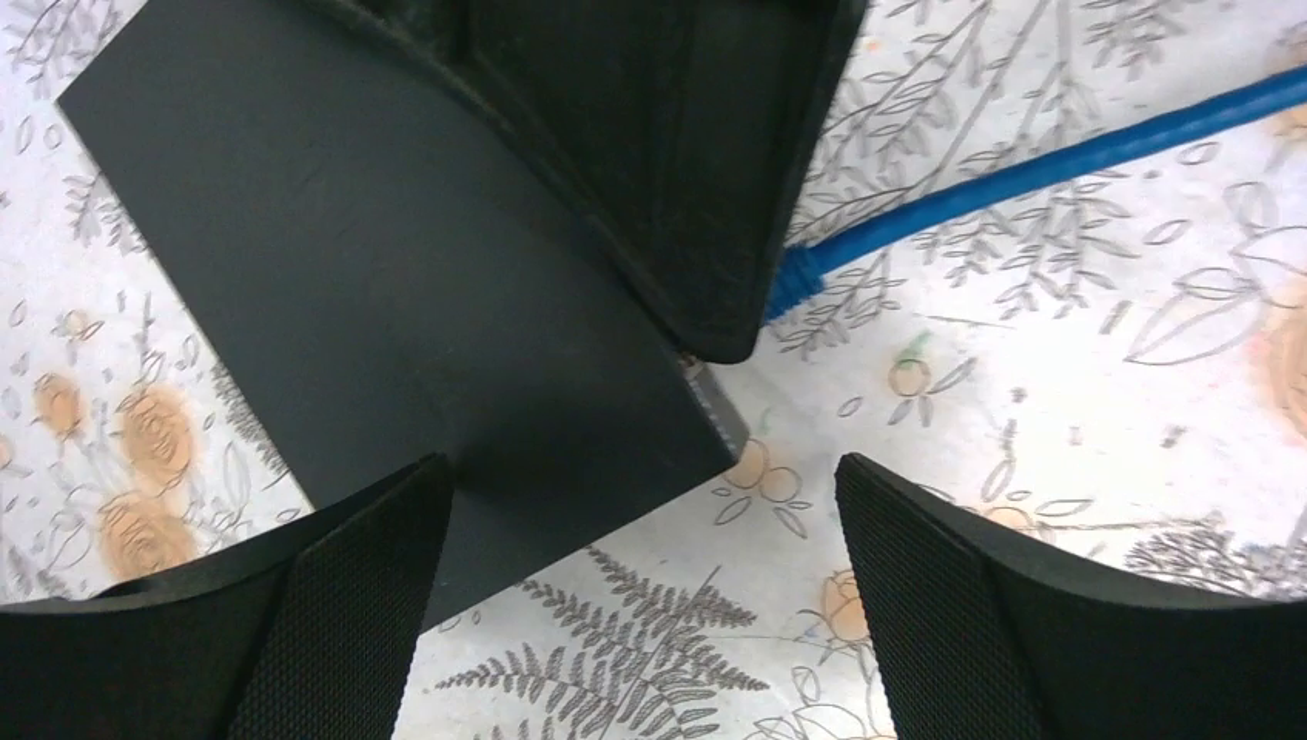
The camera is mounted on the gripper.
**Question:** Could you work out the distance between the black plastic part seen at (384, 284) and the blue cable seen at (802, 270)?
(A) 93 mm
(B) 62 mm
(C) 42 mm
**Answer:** A

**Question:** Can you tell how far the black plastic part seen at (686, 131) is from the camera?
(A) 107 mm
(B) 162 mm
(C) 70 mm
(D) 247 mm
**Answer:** A

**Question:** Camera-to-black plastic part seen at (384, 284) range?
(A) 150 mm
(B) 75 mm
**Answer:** A

